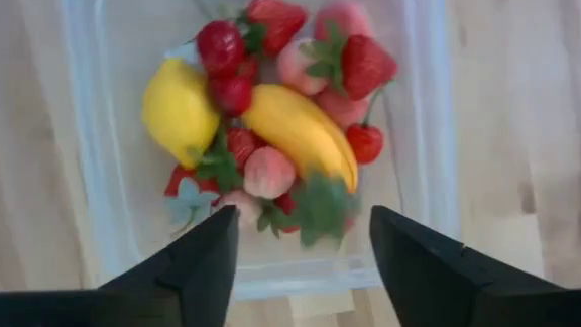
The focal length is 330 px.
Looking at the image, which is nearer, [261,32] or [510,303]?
[510,303]

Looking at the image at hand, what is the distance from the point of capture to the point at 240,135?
0.598 ft

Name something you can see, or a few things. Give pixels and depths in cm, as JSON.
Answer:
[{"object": "banana", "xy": [299, 134], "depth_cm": 17.5}, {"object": "lemon", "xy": [176, 110], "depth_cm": 17.3}]

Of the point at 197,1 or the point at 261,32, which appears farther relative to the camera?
the point at 197,1

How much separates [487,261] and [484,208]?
0.177 meters

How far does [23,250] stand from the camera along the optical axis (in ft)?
0.724

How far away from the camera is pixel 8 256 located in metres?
0.221

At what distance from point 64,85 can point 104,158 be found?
0.181ft

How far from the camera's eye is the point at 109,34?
0.688 feet

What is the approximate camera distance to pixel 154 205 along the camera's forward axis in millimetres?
219

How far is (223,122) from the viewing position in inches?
7.31

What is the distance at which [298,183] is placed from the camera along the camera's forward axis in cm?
18.2

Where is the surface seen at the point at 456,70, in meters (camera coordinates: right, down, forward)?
(0.107, -0.060, 0.215)

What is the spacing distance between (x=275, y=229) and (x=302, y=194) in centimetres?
3.5

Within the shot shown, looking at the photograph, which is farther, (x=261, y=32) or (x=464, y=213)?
(x=464, y=213)

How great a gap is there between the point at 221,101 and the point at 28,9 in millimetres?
156

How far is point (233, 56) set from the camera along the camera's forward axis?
0.163 meters

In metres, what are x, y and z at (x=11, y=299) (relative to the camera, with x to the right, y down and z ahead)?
(-0.029, 0.014, 0.033)
